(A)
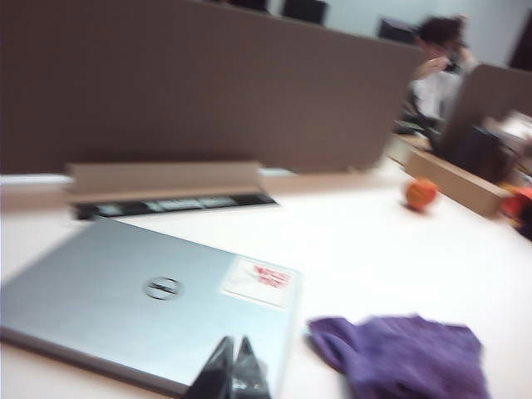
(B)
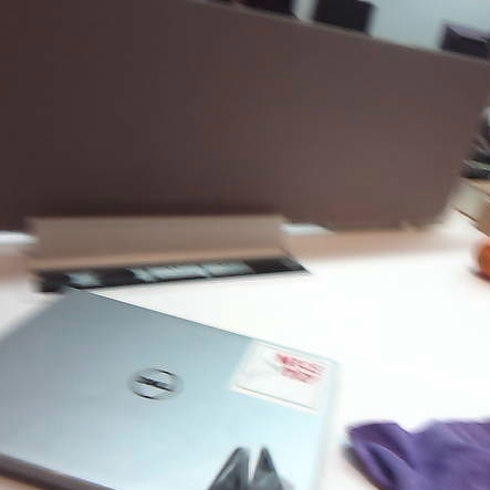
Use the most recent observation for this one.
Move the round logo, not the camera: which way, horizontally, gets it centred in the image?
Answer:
Right.
